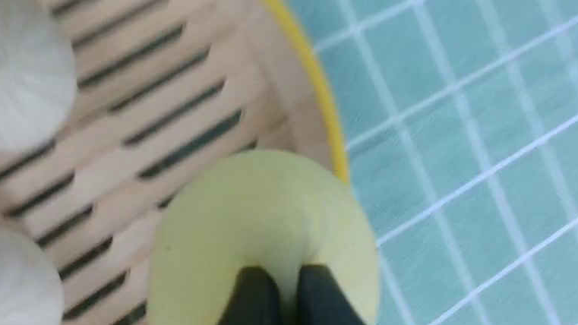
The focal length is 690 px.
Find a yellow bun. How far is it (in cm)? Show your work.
Pixel: (266, 213)
Opposite edges: (149, 288), (367, 220)
Size in pixels = √((367 − 149)² + (288 − 220)²) = 228 px
Real size ≈ 4.2 cm
Depth = focal length × real size / size in pixels = 690 × 4.2 / 228 = 12.7 cm
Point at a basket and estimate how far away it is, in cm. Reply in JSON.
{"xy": [201, 83], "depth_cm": 27.0}
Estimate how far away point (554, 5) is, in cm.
37.0
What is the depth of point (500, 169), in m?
0.35
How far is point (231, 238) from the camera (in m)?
0.12
